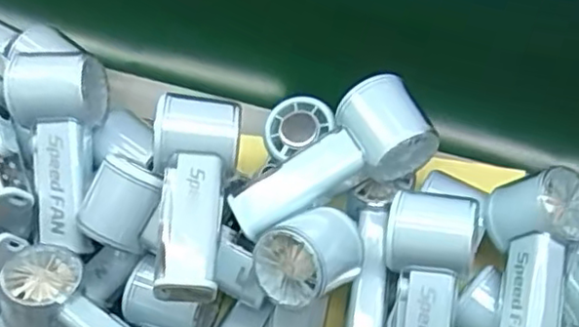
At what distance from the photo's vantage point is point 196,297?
0.419 metres

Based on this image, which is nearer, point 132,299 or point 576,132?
point 132,299

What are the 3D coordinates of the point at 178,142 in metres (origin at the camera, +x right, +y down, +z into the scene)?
(-0.077, -0.015, 0.470)

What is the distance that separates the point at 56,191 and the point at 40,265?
0.058m

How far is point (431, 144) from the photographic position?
1.491 feet

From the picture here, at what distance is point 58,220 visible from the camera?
50.7 centimetres

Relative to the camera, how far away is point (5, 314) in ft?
1.627

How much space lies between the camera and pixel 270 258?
427mm

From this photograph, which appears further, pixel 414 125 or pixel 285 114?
pixel 285 114

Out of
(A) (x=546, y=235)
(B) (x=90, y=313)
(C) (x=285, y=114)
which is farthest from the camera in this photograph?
(C) (x=285, y=114)

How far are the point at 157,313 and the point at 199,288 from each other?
98 mm

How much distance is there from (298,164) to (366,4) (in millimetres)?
389

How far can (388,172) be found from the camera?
465 mm

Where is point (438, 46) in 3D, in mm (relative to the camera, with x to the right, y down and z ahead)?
(187, -147, 807)

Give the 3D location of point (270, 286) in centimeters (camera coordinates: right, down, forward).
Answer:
(-1.2, 8.1, 42.8)

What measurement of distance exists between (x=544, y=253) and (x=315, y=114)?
205mm

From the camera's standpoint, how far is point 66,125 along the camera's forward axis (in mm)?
514

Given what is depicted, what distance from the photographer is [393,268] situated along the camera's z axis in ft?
1.460

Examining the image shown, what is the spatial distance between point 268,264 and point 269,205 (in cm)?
5.4

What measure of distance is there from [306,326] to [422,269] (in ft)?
0.315

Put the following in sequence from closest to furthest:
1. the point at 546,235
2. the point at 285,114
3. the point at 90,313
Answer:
the point at 546,235 → the point at 90,313 → the point at 285,114

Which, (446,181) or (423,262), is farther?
(446,181)

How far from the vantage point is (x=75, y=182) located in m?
0.517
